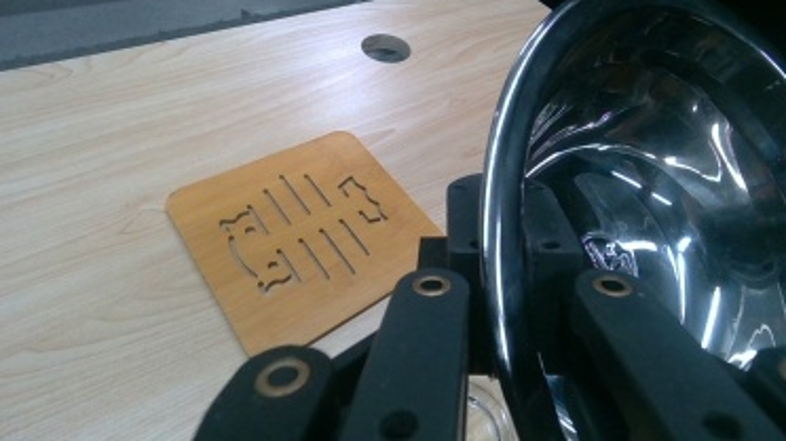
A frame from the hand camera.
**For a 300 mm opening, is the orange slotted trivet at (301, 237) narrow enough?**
yes

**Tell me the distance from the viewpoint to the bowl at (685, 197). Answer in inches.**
6.9 in

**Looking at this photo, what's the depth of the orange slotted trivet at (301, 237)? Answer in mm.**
298 mm

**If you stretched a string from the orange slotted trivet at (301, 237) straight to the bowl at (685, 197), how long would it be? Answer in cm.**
22.5 cm

